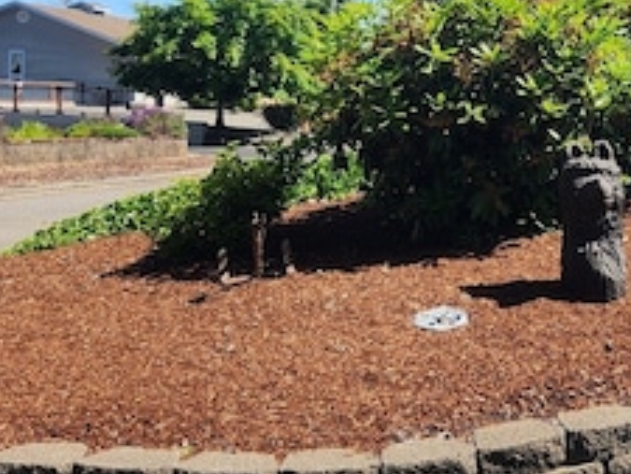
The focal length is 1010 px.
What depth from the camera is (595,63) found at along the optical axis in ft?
19.7

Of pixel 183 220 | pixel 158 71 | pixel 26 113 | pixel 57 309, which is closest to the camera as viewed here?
pixel 57 309

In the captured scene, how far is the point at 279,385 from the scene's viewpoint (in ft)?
13.6

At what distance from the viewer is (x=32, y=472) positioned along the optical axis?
3664mm

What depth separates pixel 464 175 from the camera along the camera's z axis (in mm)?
6223

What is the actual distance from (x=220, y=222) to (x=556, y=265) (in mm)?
2173

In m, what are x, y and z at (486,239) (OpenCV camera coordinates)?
(1.06, 0.02, 6.21)

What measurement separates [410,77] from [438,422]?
2.95 m

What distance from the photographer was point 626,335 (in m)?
4.40

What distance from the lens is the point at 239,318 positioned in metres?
5.08

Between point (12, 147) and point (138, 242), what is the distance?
1405 cm

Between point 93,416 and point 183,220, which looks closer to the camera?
point 93,416

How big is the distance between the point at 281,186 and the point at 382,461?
11.2 ft

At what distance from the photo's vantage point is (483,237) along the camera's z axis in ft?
20.4

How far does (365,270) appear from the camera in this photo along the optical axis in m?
5.80

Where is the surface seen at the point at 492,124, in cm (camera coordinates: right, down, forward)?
(108, -69, 612)

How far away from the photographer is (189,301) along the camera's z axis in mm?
5576

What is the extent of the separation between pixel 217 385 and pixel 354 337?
70 cm

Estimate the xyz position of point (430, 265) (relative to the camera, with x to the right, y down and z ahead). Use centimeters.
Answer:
(66, 16, 579)

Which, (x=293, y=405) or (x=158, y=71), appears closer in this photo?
(x=293, y=405)

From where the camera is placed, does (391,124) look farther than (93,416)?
Yes

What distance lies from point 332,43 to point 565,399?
3.43 metres

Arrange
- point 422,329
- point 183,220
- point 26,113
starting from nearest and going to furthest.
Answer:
point 422,329 → point 183,220 → point 26,113
